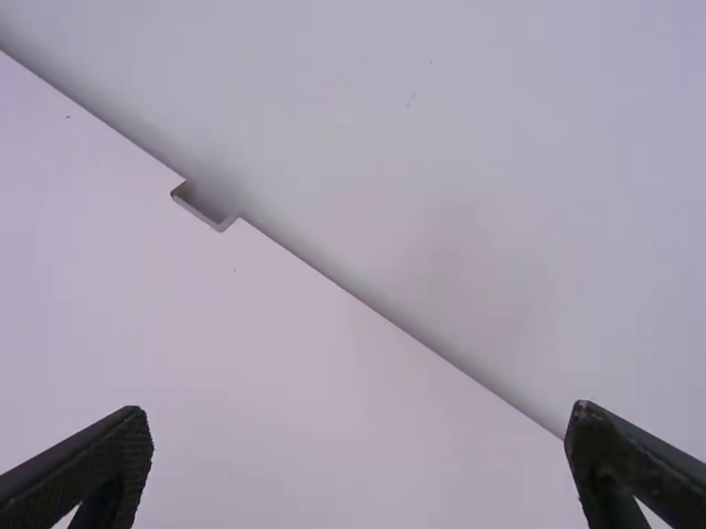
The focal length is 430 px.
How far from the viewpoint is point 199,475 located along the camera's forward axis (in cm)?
30.5

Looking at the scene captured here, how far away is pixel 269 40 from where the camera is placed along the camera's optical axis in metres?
0.342

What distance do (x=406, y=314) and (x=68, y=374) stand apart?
309mm

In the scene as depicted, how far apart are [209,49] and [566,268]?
35.7cm

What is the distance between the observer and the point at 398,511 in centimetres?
35.2

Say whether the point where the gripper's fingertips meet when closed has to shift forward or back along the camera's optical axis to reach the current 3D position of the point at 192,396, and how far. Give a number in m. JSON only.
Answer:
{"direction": "forward", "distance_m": 0.237}

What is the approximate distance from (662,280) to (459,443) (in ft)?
0.743

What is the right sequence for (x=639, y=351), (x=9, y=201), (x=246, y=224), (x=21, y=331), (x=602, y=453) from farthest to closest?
(x=246, y=224)
(x=639, y=351)
(x=9, y=201)
(x=21, y=331)
(x=602, y=453)

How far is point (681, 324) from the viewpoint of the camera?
1.153ft

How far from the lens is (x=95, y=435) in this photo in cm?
7.7

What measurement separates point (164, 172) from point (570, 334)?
0.429 meters

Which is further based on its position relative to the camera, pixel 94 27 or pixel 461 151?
pixel 94 27

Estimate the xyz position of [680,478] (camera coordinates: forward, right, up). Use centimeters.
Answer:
(6.2, 4.7, -3.0)

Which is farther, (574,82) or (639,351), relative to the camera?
(639,351)

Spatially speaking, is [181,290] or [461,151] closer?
[461,151]

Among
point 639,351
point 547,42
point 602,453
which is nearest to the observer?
point 602,453

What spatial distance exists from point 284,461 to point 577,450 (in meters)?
0.288

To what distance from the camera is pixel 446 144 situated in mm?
338

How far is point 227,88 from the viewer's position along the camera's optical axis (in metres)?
0.386

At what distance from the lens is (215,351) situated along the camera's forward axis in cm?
36.1

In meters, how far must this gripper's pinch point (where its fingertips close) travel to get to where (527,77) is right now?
0.276

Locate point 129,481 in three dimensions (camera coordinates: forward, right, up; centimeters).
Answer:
(8.7, -4.6, -4.3)

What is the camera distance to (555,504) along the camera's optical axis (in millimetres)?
424

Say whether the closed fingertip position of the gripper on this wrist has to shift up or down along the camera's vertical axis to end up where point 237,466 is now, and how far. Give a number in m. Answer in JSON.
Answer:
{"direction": "down", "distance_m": 0.111}

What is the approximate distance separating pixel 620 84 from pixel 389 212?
0.197 m

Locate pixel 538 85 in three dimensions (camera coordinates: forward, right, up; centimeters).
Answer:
(28.6, 12.3, 12.3)

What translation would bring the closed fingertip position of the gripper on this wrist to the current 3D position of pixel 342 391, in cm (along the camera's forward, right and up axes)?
(29.6, -1.1, -7.6)
